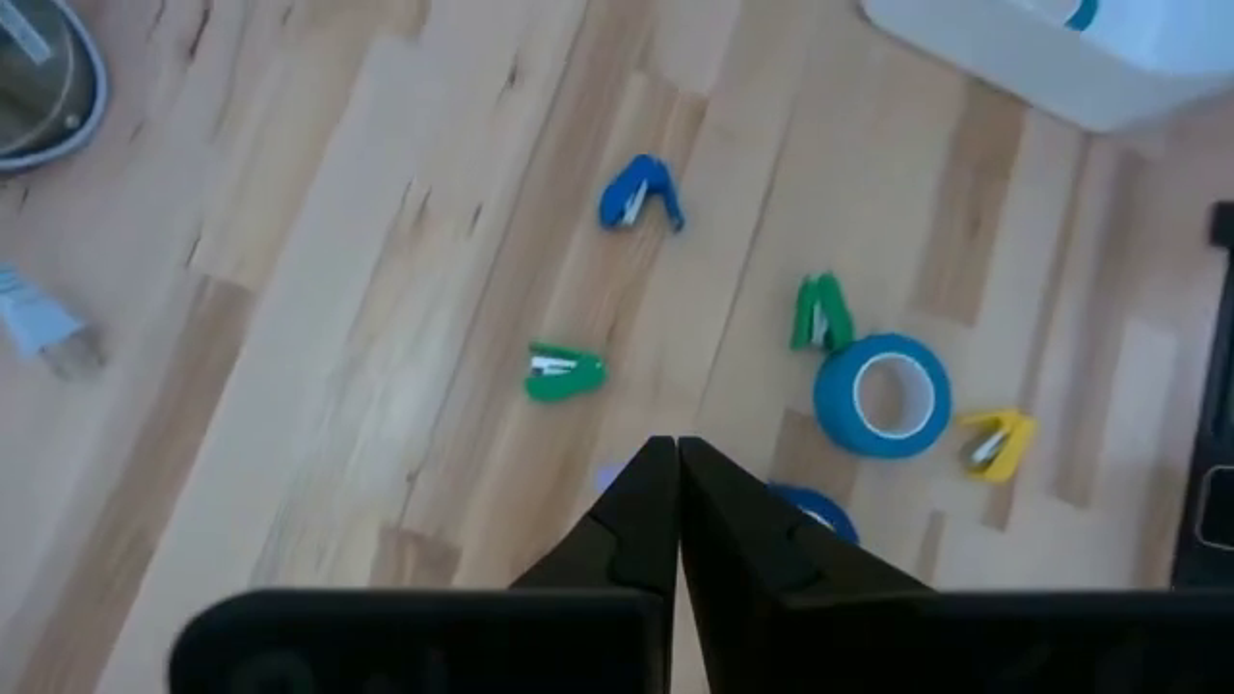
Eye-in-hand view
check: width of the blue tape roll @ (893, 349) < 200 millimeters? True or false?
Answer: True.
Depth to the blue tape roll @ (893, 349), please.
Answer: 30.7 centimeters.
